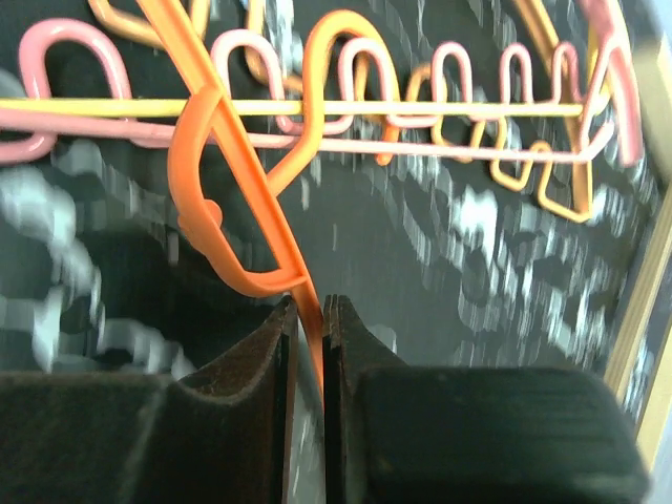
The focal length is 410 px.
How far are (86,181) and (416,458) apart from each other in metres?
0.124

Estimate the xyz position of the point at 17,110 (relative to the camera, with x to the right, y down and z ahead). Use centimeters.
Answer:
(-7.7, -3.5, 9.8)

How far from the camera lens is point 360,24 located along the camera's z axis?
14.8 centimetres

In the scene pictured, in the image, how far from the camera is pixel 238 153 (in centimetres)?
11.0

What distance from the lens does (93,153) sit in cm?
11.9

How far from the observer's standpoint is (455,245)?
0.701 ft

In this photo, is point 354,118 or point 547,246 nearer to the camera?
point 354,118

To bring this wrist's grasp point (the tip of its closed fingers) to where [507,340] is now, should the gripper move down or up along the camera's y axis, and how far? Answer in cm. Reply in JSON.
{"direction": "down", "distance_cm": 3.4}

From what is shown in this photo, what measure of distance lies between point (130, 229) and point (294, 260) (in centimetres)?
5.2

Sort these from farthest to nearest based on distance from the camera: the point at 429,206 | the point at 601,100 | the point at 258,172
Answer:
the point at 601,100 > the point at 429,206 > the point at 258,172

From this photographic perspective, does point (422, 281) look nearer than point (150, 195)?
No

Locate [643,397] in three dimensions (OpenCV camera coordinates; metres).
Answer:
(0.283, 0.131, 0.377)

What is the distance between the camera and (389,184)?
0.185m

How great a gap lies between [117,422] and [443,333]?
19.8 centimetres

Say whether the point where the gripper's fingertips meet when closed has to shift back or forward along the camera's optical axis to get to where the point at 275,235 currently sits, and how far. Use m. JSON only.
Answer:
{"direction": "back", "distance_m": 0.029}

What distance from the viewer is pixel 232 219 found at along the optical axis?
144 mm

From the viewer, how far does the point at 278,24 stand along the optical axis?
0.491 ft

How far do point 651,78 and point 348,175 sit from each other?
10.98 inches

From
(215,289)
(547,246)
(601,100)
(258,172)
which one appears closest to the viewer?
(258,172)

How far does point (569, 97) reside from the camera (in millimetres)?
260

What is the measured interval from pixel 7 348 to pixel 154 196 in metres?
0.057

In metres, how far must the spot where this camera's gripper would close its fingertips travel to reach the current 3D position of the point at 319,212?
0.038

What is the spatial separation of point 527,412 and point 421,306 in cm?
17.4

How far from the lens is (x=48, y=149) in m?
0.110

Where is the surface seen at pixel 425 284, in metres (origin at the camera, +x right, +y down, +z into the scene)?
(0.044, 0.014, 0.203)

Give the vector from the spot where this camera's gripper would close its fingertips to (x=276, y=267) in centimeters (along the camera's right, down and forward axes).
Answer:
(-1.5, -1.3, 0.6)

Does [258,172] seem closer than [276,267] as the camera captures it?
Yes
